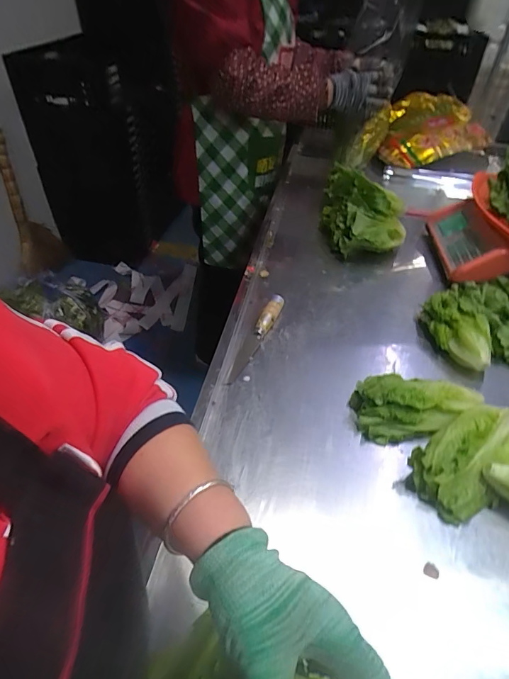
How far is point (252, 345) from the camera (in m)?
0.664
